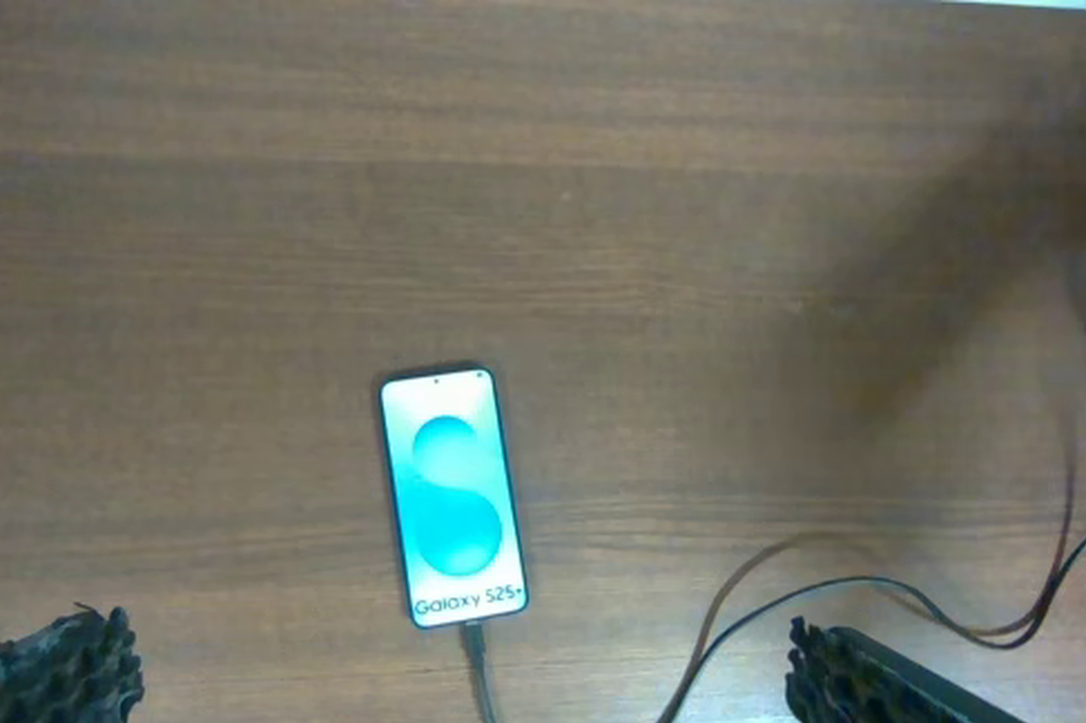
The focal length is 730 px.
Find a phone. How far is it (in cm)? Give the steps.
Location: (460, 538)
Edge pixels: (433, 371), (471, 618)
Size in the image = sqrt((471 - 433)^2 + (618 - 371)^2) = 250 px
Actual size ≈ 15.9 cm
Depth = focal length * actual size / size in the image = 730 * 15.9 / 250 = 46.4 cm
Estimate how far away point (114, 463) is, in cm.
44.6
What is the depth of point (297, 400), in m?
0.47
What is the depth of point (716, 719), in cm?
47.7
